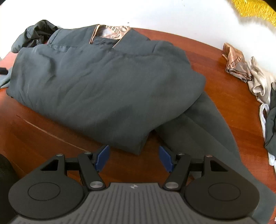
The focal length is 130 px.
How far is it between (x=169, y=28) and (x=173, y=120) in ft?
1.429

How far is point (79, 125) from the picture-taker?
0.713 ft

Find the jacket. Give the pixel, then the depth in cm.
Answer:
[103, 83], 26.5 cm

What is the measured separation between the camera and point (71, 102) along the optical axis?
9.27 inches

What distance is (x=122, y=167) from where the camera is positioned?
24.4cm

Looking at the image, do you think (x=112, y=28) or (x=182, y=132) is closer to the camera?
(x=182, y=132)

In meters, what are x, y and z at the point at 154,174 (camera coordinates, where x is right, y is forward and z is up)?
(0.039, 0.235, -0.117)

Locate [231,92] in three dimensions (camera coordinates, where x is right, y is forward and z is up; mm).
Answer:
(322, 334, 77)

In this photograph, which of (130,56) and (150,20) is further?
(150,20)

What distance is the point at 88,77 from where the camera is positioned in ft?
0.917

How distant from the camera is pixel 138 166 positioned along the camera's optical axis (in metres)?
0.243

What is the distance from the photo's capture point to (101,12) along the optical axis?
1.416 ft

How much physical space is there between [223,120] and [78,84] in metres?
0.357

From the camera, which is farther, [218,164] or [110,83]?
[110,83]

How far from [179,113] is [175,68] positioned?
4.76 inches

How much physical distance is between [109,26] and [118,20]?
0.314ft

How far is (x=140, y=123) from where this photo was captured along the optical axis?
20.3 centimetres

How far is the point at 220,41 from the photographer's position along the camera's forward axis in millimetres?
398
